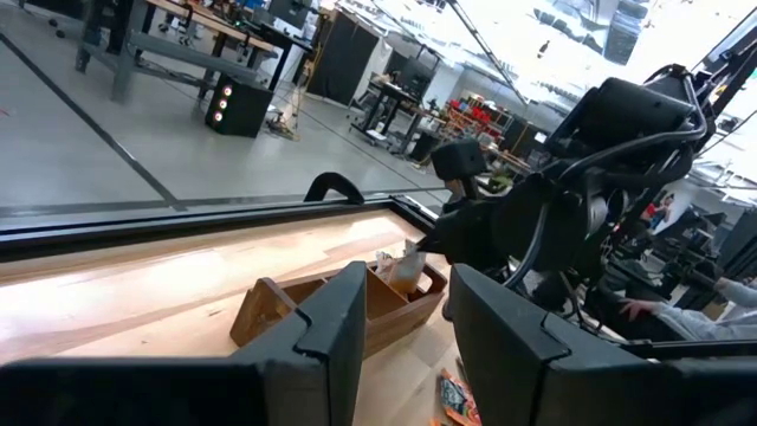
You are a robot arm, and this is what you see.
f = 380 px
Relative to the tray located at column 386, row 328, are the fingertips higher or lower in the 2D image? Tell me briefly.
In the 2D image, the fingertips appear higher than the tray located at column 386, row 328.
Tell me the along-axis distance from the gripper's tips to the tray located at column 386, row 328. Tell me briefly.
234 millimetres in the pointing direction.
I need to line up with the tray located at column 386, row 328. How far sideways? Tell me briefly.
Looks like 6 millimetres to the left.
